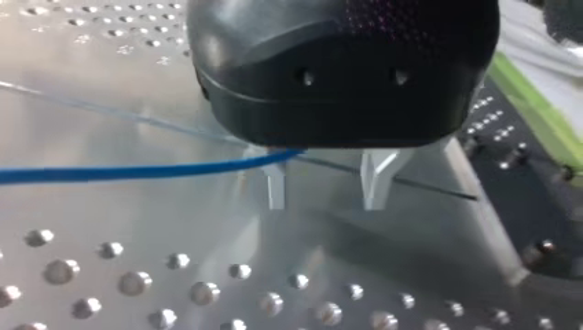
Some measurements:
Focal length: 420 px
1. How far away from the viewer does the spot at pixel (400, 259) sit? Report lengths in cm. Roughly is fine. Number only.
16
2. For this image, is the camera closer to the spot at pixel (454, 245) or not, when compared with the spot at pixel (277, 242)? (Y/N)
N
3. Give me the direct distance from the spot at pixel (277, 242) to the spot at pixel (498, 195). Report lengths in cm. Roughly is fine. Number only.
13
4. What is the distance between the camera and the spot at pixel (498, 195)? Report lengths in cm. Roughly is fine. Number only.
21
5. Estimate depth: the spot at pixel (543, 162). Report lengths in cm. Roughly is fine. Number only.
27
